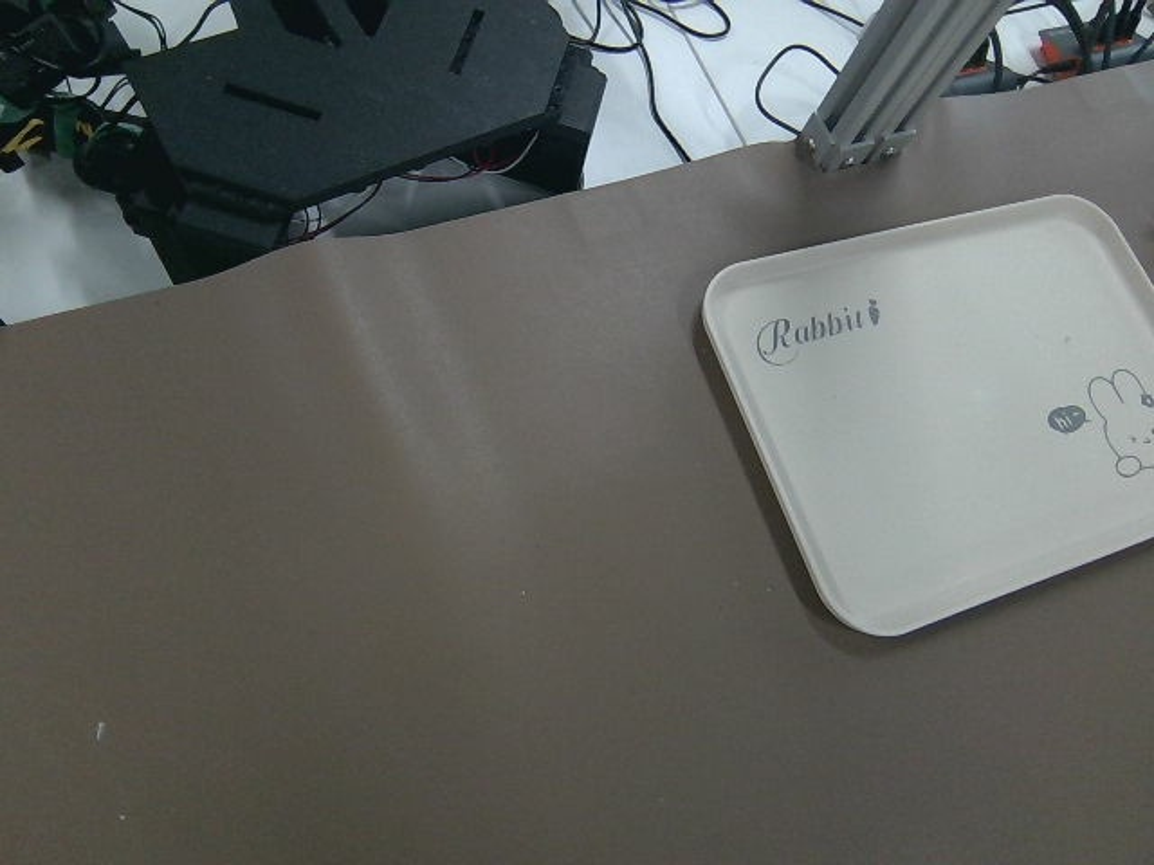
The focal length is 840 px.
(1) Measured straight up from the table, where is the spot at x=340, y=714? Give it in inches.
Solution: 0.0 inches
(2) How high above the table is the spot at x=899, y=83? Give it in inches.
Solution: 2.7 inches
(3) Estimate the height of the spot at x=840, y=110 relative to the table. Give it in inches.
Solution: 1.6 inches
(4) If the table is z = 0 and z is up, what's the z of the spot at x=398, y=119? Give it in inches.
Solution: 0.9 inches
